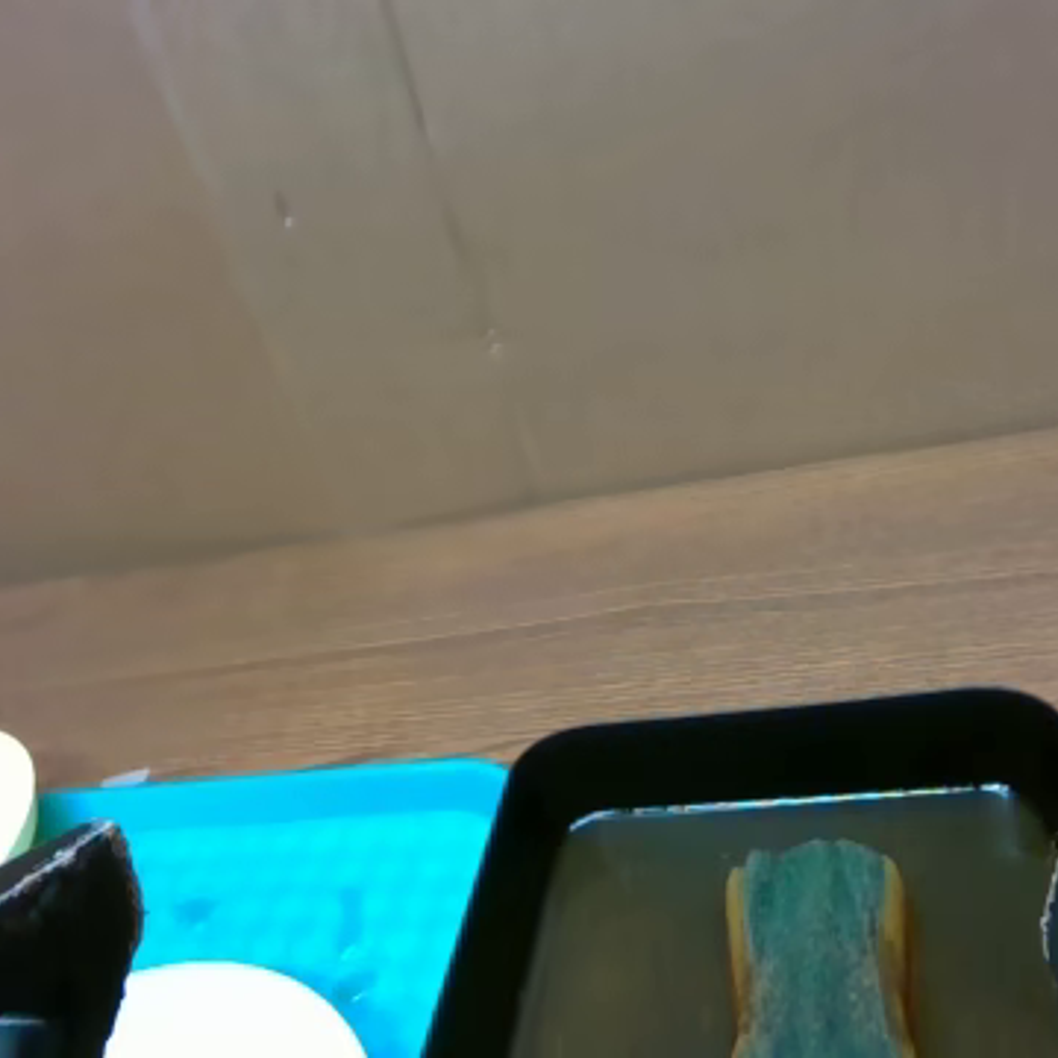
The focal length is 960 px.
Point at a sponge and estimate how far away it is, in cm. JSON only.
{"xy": [815, 894], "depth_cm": 28.0}
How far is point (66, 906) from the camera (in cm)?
8.3
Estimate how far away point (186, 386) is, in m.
0.66
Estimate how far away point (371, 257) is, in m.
0.60
